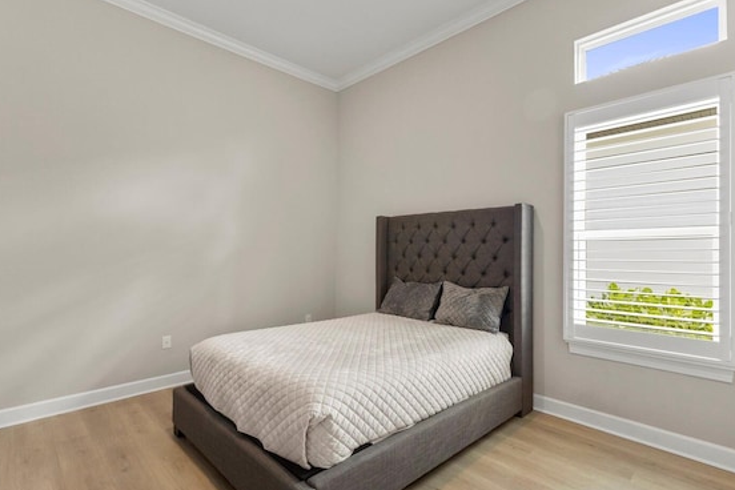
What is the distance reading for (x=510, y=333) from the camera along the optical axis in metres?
2.62

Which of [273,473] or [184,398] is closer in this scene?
[273,473]

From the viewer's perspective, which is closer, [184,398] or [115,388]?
[184,398]

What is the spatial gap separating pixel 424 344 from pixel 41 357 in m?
2.58

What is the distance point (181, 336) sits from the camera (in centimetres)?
330

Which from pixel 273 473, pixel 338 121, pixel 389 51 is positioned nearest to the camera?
pixel 273 473

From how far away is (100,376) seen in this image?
2.91 meters

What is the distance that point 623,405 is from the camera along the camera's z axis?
2247 mm

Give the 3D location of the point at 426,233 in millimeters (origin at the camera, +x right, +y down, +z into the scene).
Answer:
(524, -97, 3331)

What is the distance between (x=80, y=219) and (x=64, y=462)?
1.59 m

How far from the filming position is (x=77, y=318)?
111 inches

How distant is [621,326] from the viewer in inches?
89.0

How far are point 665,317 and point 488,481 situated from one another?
1.35 metres

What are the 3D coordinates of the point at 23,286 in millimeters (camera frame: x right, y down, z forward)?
(-2257, 279, 2622)

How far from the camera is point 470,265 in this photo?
9.73ft

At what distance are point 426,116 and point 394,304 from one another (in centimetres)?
172

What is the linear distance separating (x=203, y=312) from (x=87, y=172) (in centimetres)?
137

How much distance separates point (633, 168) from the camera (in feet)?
7.32

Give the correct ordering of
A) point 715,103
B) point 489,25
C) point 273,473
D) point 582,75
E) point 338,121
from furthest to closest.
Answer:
point 338,121
point 489,25
point 582,75
point 715,103
point 273,473

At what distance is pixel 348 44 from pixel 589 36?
2051mm

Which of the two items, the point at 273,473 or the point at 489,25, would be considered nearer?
the point at 273,473

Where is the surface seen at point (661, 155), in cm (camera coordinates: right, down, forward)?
(168, -51, 212)

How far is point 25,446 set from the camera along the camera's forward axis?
227 centimetres
